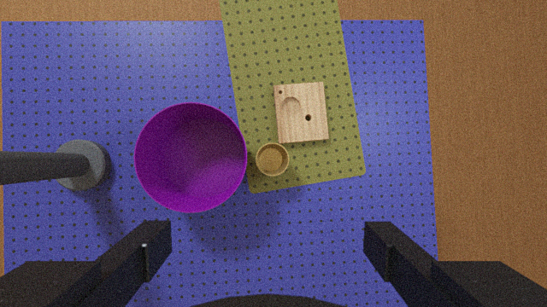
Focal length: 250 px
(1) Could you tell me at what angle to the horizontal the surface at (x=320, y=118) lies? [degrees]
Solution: 0 deg.
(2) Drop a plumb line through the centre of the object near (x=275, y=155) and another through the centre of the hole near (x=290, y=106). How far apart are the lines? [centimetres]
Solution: 11 centimetres.
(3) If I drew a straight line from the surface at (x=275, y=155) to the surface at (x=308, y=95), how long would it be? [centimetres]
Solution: 13 centimetres.
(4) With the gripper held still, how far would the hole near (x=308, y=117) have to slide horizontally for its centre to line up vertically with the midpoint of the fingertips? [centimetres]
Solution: 15 centimetres.
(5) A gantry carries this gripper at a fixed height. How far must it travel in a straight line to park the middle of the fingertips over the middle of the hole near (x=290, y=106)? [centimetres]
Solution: 15 centimetres.
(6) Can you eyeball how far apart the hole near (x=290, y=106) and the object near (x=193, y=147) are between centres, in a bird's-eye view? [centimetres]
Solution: 19 centimetres.
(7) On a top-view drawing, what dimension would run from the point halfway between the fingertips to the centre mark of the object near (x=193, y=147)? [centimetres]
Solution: 11 centimetres.
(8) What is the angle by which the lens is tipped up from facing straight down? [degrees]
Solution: 4 deg.
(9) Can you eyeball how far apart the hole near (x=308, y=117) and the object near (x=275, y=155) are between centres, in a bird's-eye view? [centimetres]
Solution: 11 centimetres.
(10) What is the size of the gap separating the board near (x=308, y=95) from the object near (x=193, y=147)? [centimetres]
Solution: 7 centimetres.
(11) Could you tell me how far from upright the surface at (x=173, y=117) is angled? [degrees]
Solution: 5 deg.
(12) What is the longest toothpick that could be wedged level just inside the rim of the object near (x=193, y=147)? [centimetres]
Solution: 16 centimetres.
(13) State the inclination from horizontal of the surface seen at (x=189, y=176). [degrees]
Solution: 0 deg.
